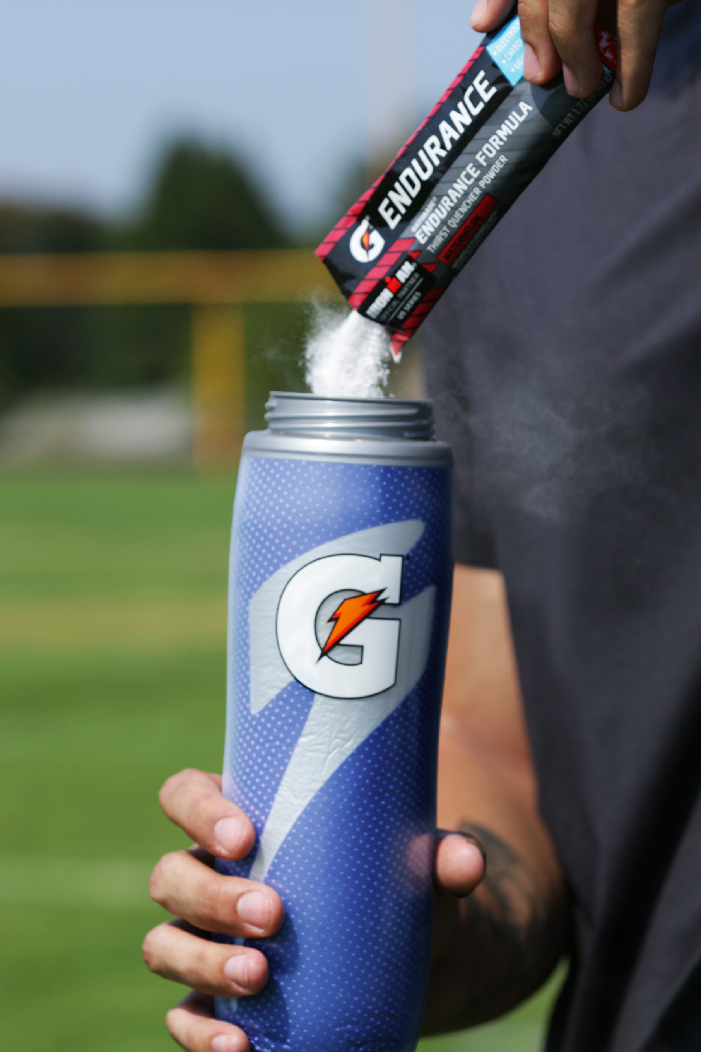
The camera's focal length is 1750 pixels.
gripper aperture needed for the powder packet @ (452,183)? Answer in a sentence. -> The powder packet @ (452,183) is roughly 4.1 cm across.
Before I go further, how long is the silver bottle neck? Answer in a sentence. -> The estimate for the length of the silver bottle neck is 5.9 cm.
depth from camera for the powder packet @ (452,183)
Answer in a sentence. -> The distance between the lens and the powder packet @ (452,183) is 61.4 cm.
